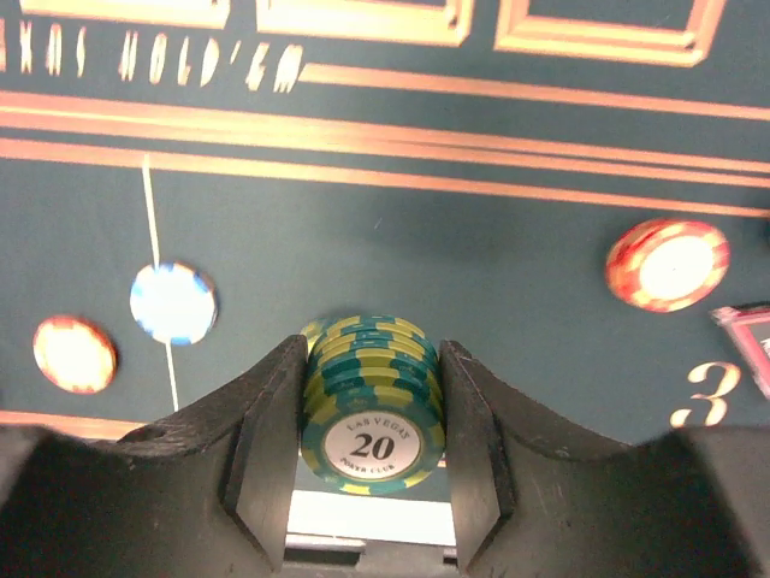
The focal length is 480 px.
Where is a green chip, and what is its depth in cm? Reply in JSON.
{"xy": [373, 440], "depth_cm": 11.8}
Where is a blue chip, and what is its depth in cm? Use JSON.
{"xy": [172, 295], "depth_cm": 22.3}
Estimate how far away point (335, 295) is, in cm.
22.8
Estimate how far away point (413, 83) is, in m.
0.187
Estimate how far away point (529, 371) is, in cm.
24.2
